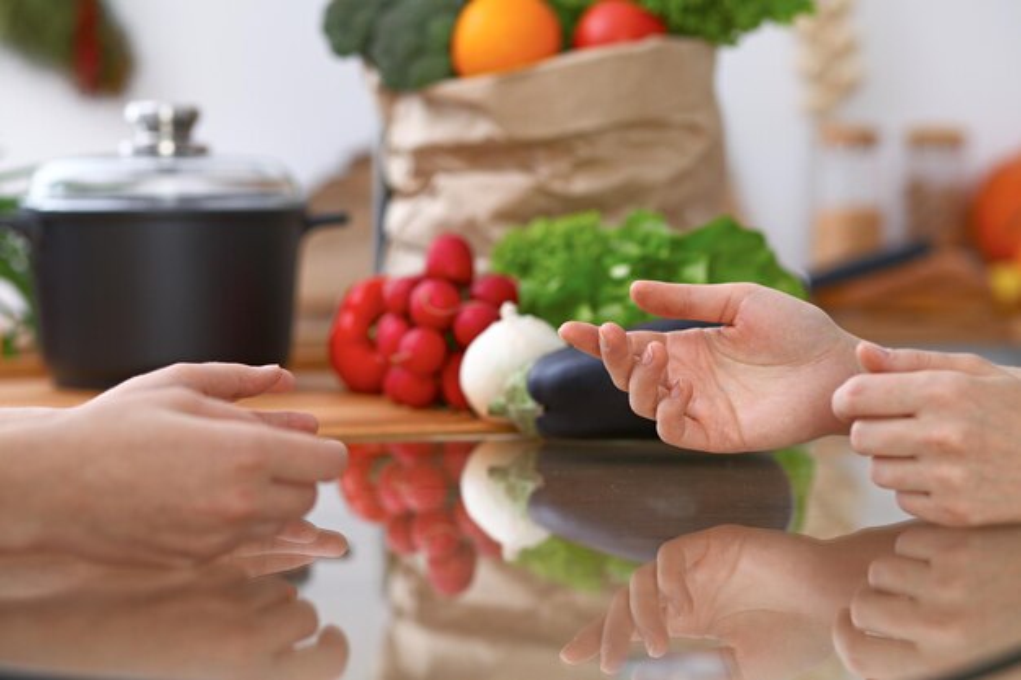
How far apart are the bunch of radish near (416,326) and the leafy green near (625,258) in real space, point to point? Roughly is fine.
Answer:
0.2 metres.
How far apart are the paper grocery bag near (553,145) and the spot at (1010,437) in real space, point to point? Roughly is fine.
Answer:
0.8 metres.
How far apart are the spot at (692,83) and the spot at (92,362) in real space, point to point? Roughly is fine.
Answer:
0.6 metres.
